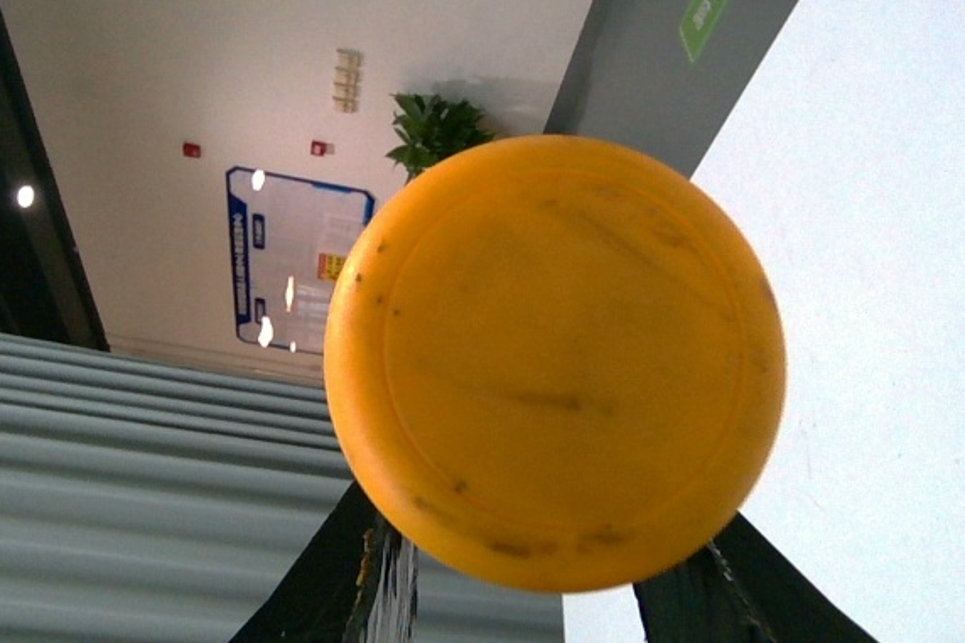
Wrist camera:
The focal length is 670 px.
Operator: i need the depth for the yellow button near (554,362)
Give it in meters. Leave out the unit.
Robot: 0.065
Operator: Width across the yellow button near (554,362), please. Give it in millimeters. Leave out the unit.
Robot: 46
